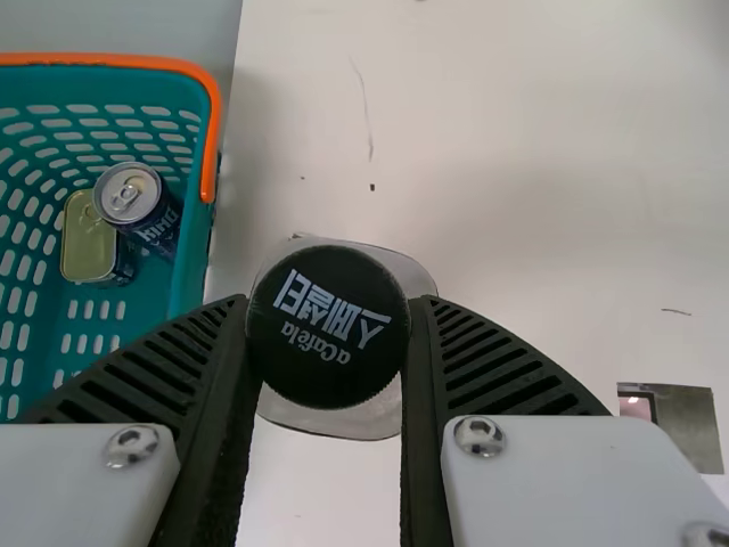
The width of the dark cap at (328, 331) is 3.9 cm.
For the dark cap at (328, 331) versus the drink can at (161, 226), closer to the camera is the dark cap.
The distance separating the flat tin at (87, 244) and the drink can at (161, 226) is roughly 14.2 cm.
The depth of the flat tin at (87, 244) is 45.0 cm.
